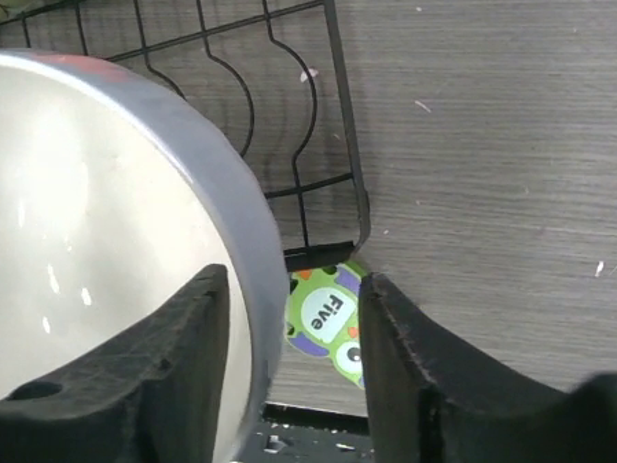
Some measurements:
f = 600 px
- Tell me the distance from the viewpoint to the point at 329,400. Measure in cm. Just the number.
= 34.5
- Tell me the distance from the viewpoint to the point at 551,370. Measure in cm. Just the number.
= 31.9
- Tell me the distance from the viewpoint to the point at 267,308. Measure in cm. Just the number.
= 12.6
